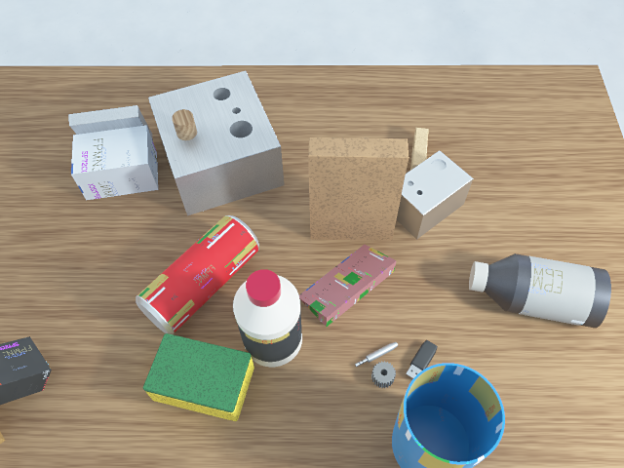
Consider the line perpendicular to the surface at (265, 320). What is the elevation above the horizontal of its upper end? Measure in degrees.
36°
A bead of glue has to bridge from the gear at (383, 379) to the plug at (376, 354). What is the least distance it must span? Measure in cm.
0.7 centimetres
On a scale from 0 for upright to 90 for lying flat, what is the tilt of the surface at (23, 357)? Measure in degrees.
52°
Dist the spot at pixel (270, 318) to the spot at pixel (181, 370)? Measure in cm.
10.9 centimetres
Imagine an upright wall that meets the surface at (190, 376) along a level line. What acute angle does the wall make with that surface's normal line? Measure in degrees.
0°
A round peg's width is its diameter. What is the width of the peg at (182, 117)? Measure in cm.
2.3 centimetres
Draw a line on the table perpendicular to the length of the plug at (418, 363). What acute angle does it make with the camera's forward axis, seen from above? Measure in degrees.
55°
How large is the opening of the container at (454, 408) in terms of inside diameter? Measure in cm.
7.4 centimetres
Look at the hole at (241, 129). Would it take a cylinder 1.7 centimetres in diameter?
yes
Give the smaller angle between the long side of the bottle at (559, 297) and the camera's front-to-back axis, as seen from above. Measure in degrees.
77°
